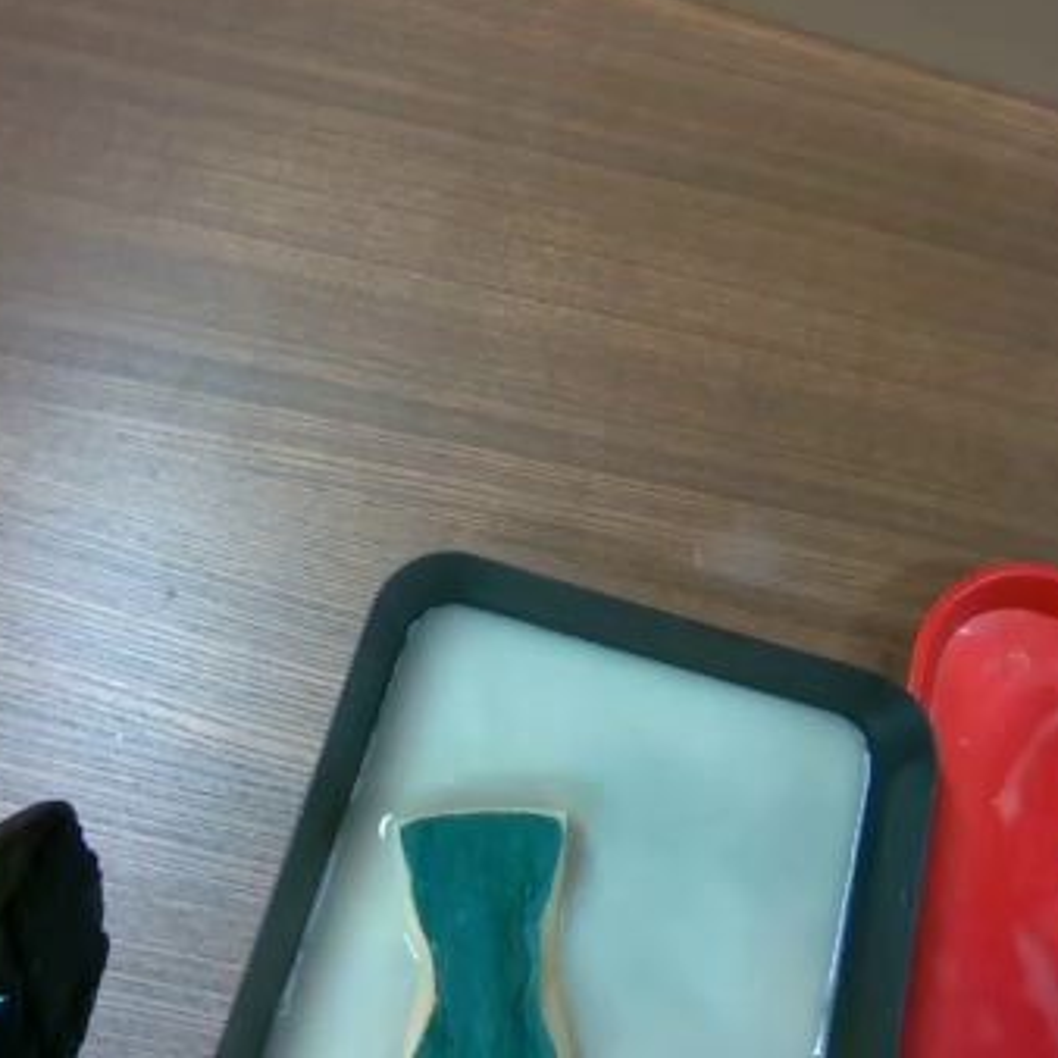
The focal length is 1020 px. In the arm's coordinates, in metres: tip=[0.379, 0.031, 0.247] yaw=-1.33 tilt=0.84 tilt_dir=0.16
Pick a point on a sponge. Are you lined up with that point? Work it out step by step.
Sponge: pixel (483, 856)
Spot straight below the gripper: (523, 883)
Error right in the image ~ -0.012 m
Error up in the image ~ 0.008 m
Image right, in the arm's axes = (cos(yaw), sin(yaw)) = (cos(-1.33), sin(-1.33)) = (0.238, -0.971)
Image up, in the arm's axes = (-sin(yaw), cos(yaw)) = (0.971, 0.238)
Move = error right * image right + error up * image up = -0.012 * (0.238, -0.971) + 0.008 * (0.971, 0.238) = (0.005, 0.014) m
Goal = tip + move = (0.379, 0.031) + (0.005, 0.014) = (0.384, 0.045) m
Length of the move = sqrt(0.005**2 + 0.014**2) = 0.015 m
Lined up (within 0.02 m)? 0.015 < 0.02, so yes
